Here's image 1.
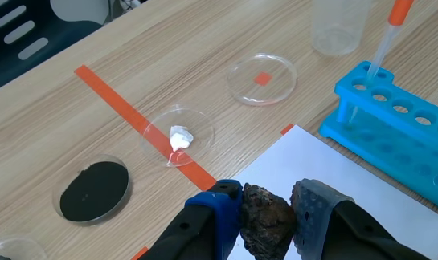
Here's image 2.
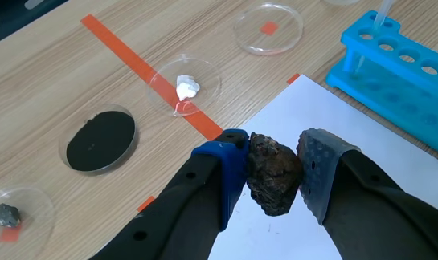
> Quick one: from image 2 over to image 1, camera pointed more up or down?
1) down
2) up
2
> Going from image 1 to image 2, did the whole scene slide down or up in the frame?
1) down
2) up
2
